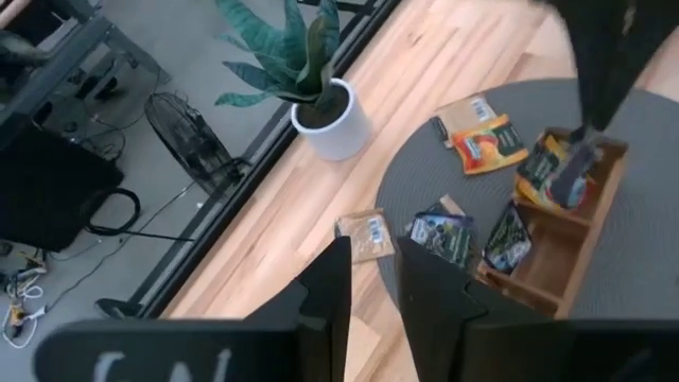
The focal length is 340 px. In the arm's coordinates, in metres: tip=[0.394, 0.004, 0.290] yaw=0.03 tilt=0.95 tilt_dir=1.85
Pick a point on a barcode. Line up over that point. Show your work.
Barcode: at (373, 222)
Spot straight below the gripper: (448, 358)
Gap right in the picture ≈ -0.064 m
Gap up in the picture ≈ 0.156 m
Picture right, in the arm's axes = (cos(yaw), sin(yaw)) = (cos(0.03), sin(0.03)) = (1.000, 0.030)
Picture up, in the arm's axes = (-sin(yaw), cos(yaw)) = (-0.030, 1.000)
Move = gap right × picture right + gap up × picture up = -0.064 × (1.000, 0.030) + 0.156 × (-0.030, 1.000) = (-0.069, 0.154) m
Target = tip + move = (0.394, 0.004) + (-0.069, 0.154) = (0.325, 0.158) m
Distance to move = √((-0.069)² + 0.154²) = 0.169 m
Lined up before moving (within 0.02 m)? 0.169 ≥ 0.02, so no
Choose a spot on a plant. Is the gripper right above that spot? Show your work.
Plant: at (293, 51)
Spot straight below the gripper: (448, 358)
Gap right in the picture ≈ -0.110 m
Gap up in the picture ≈ 0.308 m
Picture right, in the arm's axes = (cos(yaw), sin(yaw)) = (cos(0.03), sin(0.03)) = (1.000, 0.030)
Picture up, in the arm's axes = (-sin(yaw), cos(yaw)) = (-0.030, 1.000)
Move = gap right × picture right + gap up × picture up = -0.110 × (1.000, 0.030) + 0.308 × (-0.030, 1.000) = (-0.119, 0.305) m
Target = tip + move = (0.394, 0.004) + (-0.119, 0.305) = (0.275, 0.309) m
Distance to move = √((-0.119)² + 0.305²) = 0.327 m
Lined up (within 0.02 m)? 0.327 ≥ 0.02, so no
